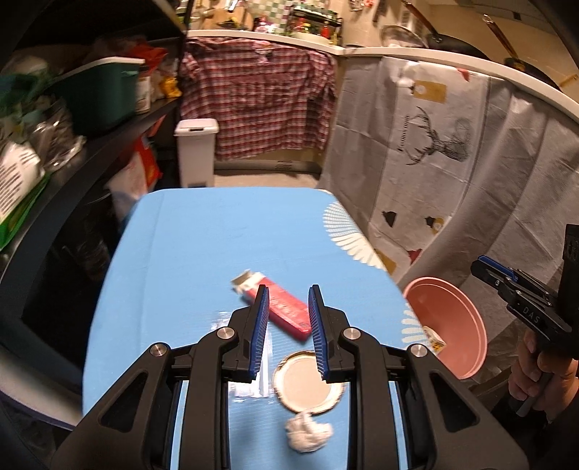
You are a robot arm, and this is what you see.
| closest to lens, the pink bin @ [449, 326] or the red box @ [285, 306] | the red box |
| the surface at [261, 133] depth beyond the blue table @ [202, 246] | 763 millimeters |
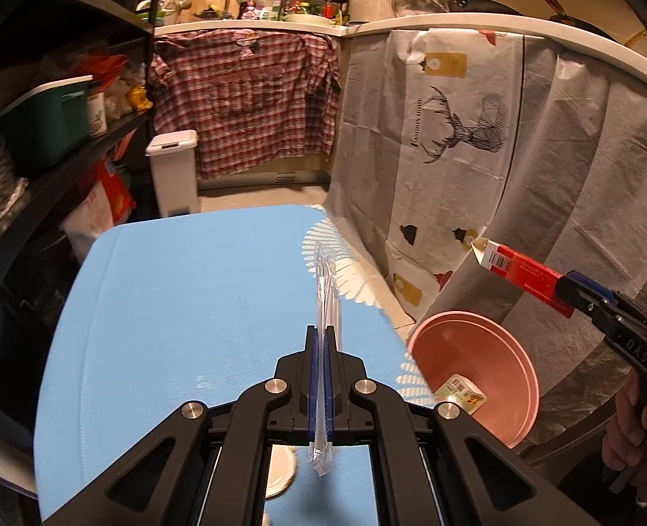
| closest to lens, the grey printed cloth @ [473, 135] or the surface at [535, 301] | the surface at [535, 301] |
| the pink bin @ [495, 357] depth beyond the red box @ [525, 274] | 215 millimeters |
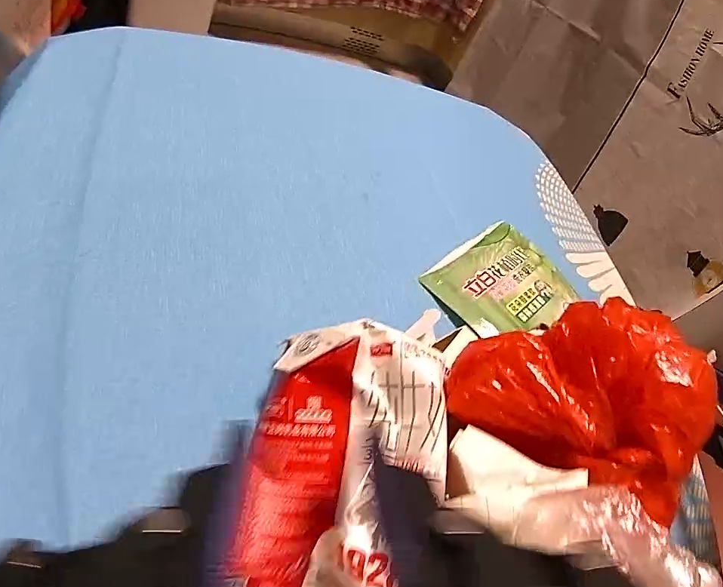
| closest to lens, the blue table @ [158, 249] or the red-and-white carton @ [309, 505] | the red-and-white carton |
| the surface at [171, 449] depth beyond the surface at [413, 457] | 31 millimeters |
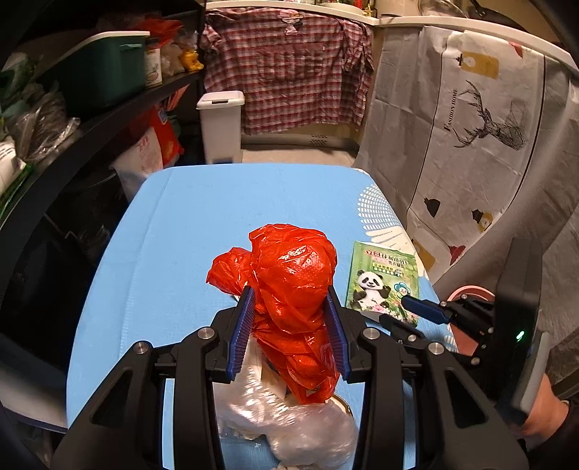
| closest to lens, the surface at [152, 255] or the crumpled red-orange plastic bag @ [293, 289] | the crumpled red-orange plastic bag @ [293, 289] |
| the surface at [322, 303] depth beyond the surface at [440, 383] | 69 millimeters |
